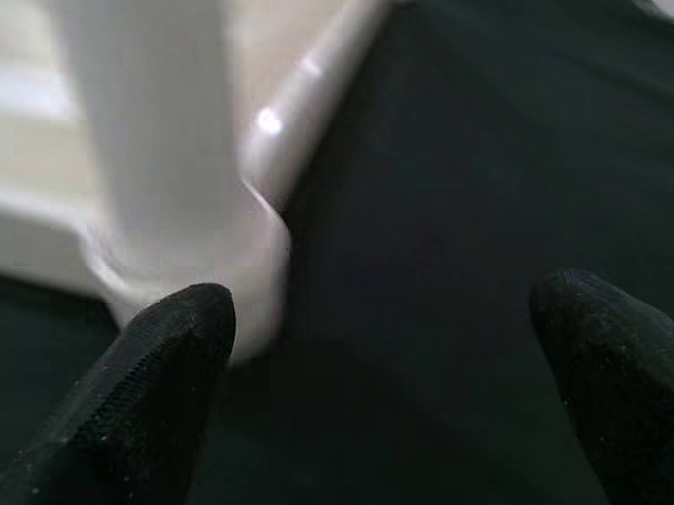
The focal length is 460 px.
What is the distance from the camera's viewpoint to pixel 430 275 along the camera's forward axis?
20.0 cm

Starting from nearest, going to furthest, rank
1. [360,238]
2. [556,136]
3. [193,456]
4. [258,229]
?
1. [193,456]
2. [258,229]
3. [360,238]
4. [556,136]

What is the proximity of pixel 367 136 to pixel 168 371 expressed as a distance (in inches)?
8.58

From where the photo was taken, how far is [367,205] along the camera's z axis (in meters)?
0.23

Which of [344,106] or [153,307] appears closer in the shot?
[153,307]

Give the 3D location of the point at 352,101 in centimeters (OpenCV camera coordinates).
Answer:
(1.0, -9.6, 29.0)

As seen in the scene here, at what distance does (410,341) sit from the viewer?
17.6 centimetres

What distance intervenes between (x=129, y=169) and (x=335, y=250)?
0.11 m

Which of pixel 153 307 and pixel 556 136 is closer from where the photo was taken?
pixel 153 307

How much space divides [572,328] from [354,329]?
0.340 feet

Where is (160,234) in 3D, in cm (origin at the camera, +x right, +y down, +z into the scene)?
(-4.3, -0.4, 11.4)

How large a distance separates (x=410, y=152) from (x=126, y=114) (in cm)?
19.1

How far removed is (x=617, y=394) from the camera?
0.07 metres

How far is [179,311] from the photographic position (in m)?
0.08

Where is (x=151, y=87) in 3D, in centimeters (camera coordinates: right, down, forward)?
(-3.5, -3.1, 8.8)

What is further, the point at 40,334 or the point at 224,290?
the point at 40,334

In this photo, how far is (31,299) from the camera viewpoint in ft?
0.54

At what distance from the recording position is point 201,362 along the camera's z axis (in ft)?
0.26

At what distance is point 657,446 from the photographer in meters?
0.06

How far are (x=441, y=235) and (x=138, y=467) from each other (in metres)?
0.18

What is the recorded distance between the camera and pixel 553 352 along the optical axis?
88mm

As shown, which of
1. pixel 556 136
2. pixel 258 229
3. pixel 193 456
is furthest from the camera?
pixel 556 136

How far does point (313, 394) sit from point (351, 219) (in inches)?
3.53
